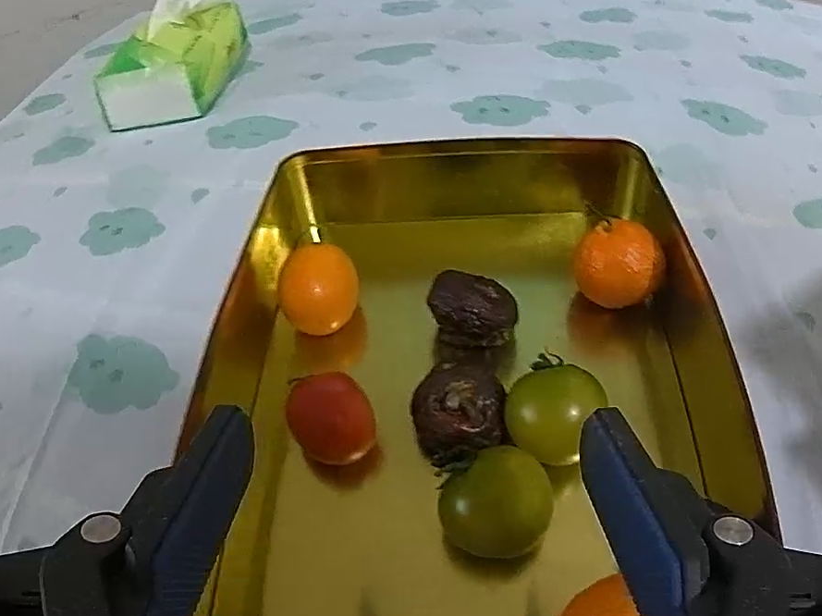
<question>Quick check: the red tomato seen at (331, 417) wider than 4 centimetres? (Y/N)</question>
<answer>N</answer>
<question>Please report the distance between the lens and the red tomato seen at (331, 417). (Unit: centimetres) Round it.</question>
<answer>Somewhere near 19 centimetres.</answer>
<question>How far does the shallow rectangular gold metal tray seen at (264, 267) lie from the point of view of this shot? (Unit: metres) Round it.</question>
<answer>The camera is 0.24 metres from the shallow rectangular gold metal tray seen at (264, 267).</answer>
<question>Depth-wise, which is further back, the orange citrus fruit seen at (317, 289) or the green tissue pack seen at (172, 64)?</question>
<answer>The green tissue pack, I'd say.</answer>
